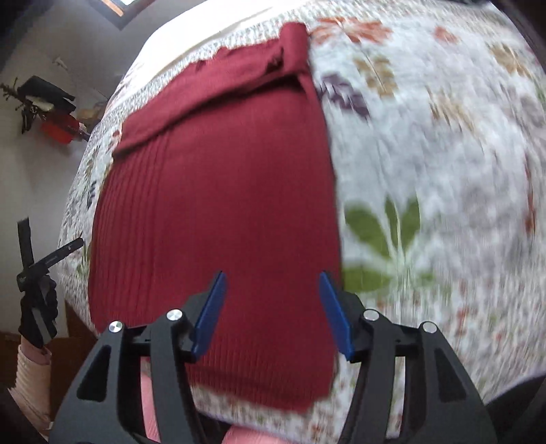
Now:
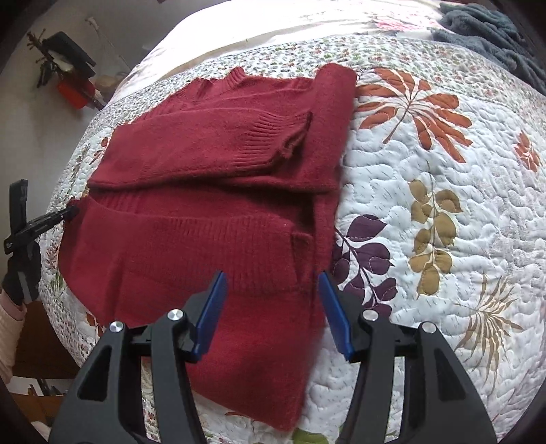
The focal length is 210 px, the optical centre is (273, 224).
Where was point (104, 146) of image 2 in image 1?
[117, 135]
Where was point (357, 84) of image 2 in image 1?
[307, 30]
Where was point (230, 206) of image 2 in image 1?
[244, 102]
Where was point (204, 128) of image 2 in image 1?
[211, 80]
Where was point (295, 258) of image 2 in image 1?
[294, 105]
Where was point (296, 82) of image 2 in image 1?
[268, 42]
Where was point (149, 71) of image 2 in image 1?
[137, 80]
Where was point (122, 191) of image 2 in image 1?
[150, 140]
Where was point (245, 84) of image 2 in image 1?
[232, 52]
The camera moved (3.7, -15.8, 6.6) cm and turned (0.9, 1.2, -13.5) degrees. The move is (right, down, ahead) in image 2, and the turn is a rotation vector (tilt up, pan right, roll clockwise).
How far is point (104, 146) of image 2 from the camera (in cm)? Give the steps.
In image 1: (117, 135)
Lens distortion: too large to triangulate
Depth by eye ≈ 38.1 cm
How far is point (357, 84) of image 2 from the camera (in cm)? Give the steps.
In image 1: (307, 30)
Lens distortion: too large to triangulate
Depth by eye ≈ 20.8 cm
